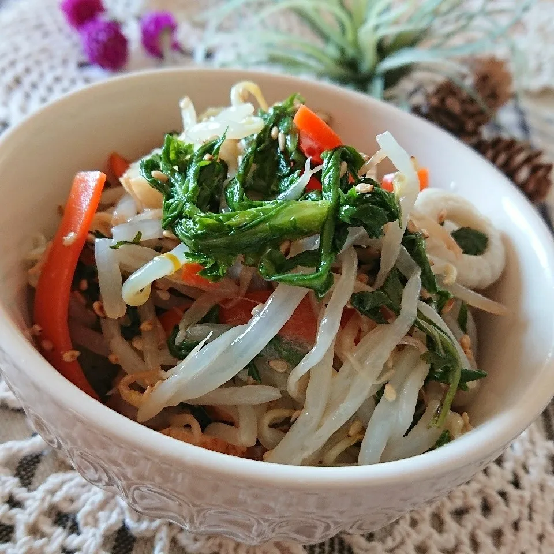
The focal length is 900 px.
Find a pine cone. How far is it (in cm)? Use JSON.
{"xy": [454, 111], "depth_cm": 29.4}
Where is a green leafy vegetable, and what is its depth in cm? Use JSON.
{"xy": [268, 211], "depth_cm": 18.0}
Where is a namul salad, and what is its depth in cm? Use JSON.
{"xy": [272, 289], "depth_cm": 19.0}
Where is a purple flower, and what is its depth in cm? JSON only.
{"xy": [104, 44], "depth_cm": 29.1}
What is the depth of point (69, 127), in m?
0.21
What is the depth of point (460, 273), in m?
0.21
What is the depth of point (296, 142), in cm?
20.3
